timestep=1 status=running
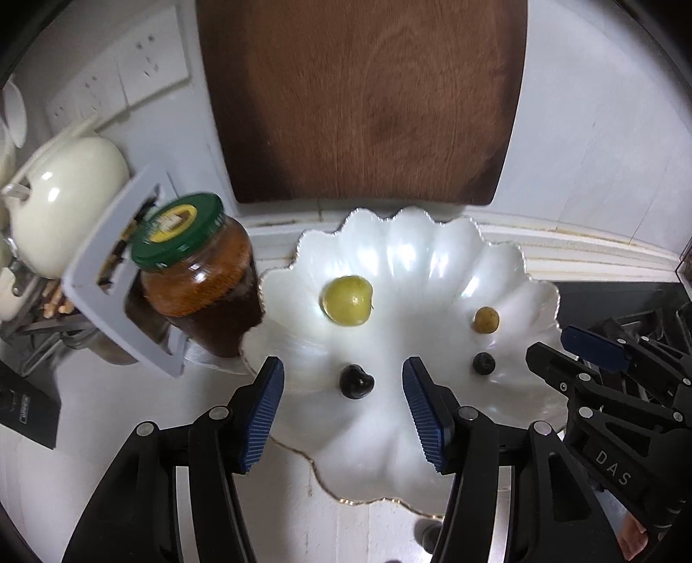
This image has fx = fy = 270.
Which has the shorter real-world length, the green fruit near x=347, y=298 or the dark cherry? The dark cherry
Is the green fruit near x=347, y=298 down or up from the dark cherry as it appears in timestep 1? Up
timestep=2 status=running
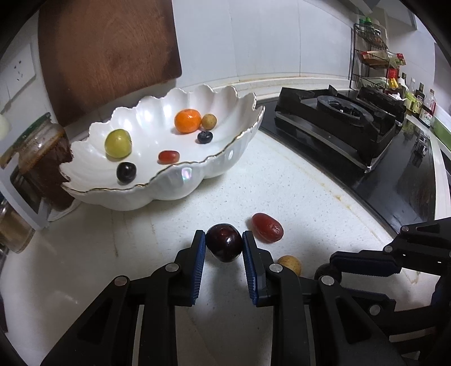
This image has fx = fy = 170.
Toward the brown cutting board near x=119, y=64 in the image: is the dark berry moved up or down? Up
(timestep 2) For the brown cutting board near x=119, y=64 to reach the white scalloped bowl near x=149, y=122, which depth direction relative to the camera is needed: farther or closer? Farther
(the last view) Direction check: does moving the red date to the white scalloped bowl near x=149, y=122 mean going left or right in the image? Left
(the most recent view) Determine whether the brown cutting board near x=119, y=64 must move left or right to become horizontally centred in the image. Right
